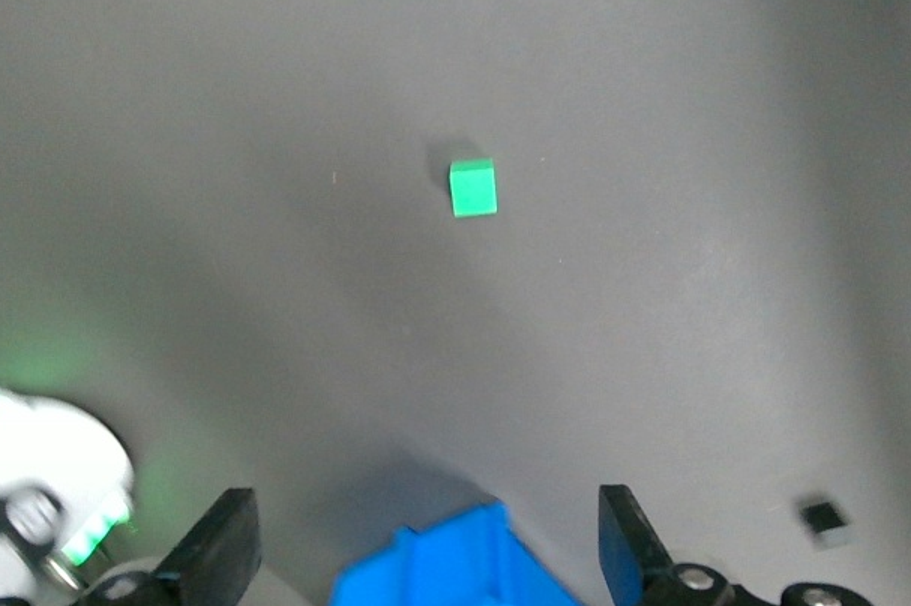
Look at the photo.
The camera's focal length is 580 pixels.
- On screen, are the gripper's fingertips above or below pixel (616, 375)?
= below
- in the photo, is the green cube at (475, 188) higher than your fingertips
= yes
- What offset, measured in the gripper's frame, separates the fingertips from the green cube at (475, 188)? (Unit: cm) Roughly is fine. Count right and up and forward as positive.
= (+2, +13, +33)
